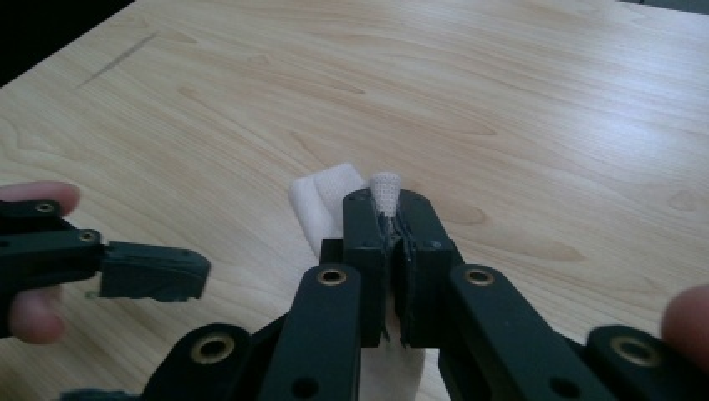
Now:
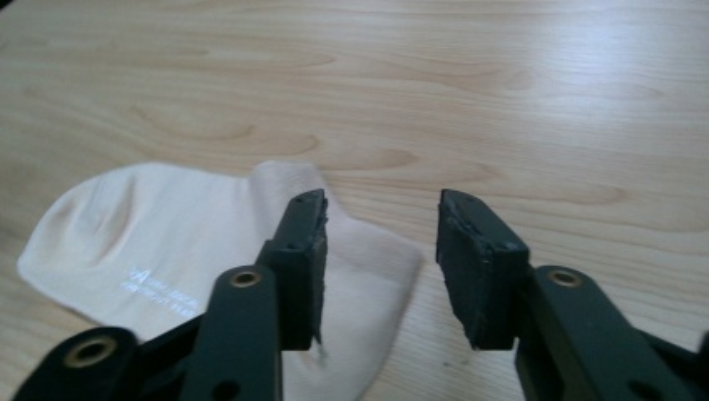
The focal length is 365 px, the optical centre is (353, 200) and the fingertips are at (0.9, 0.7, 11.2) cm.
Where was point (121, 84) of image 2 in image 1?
[277, 105]
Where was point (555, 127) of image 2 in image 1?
out of view
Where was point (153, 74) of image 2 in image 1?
[309, 102]
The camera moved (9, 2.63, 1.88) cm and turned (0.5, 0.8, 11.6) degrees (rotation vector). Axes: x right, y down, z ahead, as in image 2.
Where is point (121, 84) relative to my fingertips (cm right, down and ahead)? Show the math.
Match in image 1: (277, 105)
Lens distortion: small
Corrected for the turn = (277, 105) rotated by (-0.5, -0.8, -11.6) degrees = (255, 126)
Disparity in x = 255 - 121 = 134 px
Pixels from centre = 255 - 353 = -98 px
Depth = (focal length · move right - pixels from centre · move ahead) / disparity = (365 · 9 - (-98) · 1.88) / 134 = (3285 - (-184.24)) / 134 = 3469.24 / 134 = 25.9 cm
Right of the camera ≈ -16.7 cm
Down from the camera ≈ -8.3 cm
From the fingertips = (right, down, depth) - fingertips = (-16.7, -8.3, 25.9) - (0.9, 0.7, 11.2) = (-17.6, -9.0, 14.7) cm
Between the fingers? no
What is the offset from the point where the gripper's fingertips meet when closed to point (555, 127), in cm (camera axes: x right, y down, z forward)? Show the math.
Match in image 1: out of view, so can't triangulate
Estimated depth ≈ 16.2 cm
Right of the camera = (x - centre x) · depth / focal length = (555 - 353) · 16.2 / 365 = 9.0 cm
Down from the camera = (y - centre y) · depth / focal length = (127 - 200) · 16.2 / 365 = -3.2 cm
From the fingertips = (right, down, depth) - fingertips = (9.0, -3.2, 16.2) - (0.9, 0.7, 11.2) = (8.1, -3.9, 5.0) cm
Between the fingers? no
